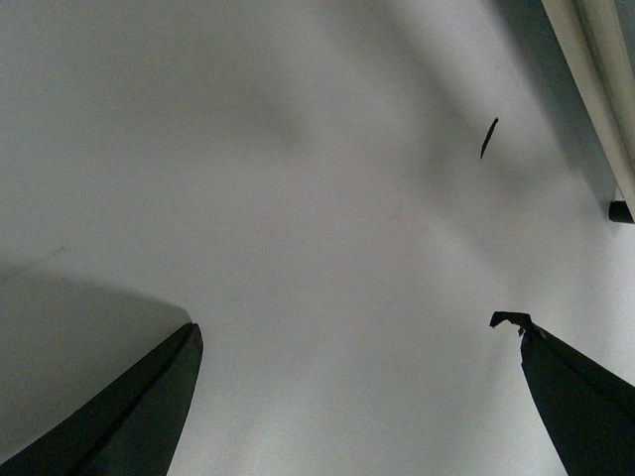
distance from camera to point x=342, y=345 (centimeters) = 13.2
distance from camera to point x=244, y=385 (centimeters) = 11.0
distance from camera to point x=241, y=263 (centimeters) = 10.6
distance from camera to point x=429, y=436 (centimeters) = 17.3
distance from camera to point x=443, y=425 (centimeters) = 17.9
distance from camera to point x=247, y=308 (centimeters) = 10.8
